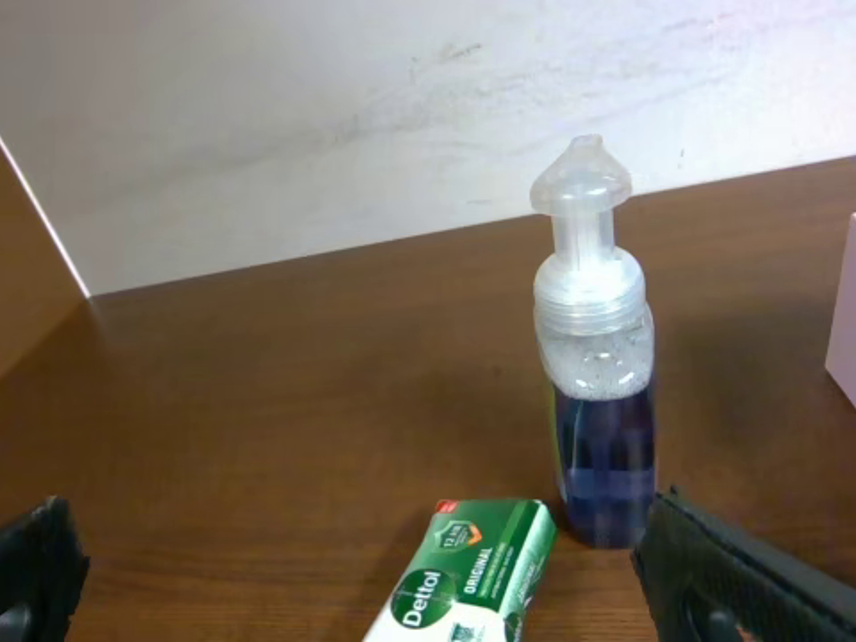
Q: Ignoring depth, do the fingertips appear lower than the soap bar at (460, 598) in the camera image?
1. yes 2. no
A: 2. no
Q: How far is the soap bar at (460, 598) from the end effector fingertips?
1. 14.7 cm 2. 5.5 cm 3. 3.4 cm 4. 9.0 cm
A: 1. 14.7 cm
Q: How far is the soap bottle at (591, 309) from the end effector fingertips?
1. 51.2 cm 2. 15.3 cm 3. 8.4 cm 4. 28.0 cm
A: 2. 15.3 cm
